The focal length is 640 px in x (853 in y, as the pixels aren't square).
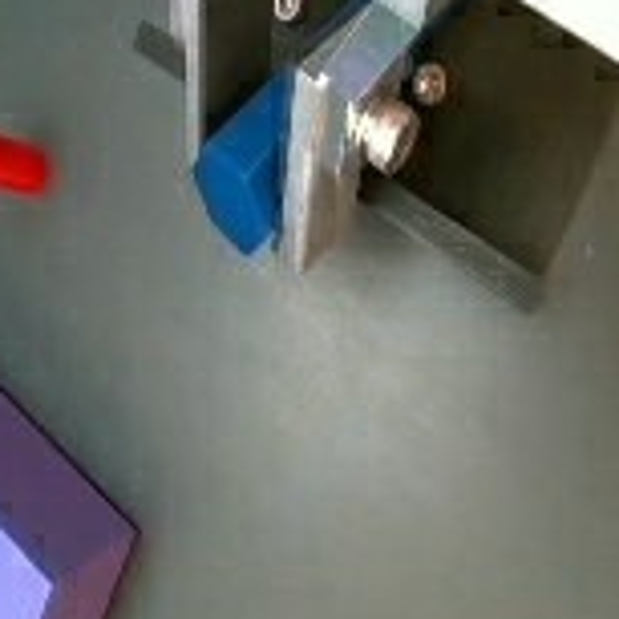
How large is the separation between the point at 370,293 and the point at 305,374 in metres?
0.030

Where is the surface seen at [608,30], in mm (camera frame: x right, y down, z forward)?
(30, -21, 69)

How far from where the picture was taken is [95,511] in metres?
0.225

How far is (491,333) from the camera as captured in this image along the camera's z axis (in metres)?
0.202

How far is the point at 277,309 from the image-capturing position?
22.1 centimetres

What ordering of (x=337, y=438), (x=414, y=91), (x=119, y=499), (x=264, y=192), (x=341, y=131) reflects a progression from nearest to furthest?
(x=341, y=131) < (x=264, y=192) < (x=414, y=91) < (x=337, y=438) < (x=119, y=499)

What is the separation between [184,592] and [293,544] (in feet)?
0.151

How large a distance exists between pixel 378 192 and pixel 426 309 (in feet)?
0.177

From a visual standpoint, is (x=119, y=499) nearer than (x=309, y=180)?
No

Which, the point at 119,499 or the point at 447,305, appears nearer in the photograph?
the point at 447,305

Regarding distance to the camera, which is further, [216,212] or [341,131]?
[216,212]

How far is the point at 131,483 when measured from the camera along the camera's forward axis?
9.32 inches

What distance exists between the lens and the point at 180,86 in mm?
230

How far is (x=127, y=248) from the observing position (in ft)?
0.775

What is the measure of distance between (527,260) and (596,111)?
3.6cm

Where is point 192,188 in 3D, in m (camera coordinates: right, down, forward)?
(-0.043, -0.033, 0.229)

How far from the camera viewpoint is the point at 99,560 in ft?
0.691

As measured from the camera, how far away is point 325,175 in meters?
0.129

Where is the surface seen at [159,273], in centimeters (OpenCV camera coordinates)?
(-5.6, -1.0, 23.3)

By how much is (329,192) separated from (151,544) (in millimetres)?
146

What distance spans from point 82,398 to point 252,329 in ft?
0.247

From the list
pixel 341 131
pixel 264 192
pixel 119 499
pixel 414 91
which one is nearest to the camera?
pixel 341 131

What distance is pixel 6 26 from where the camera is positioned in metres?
0.251
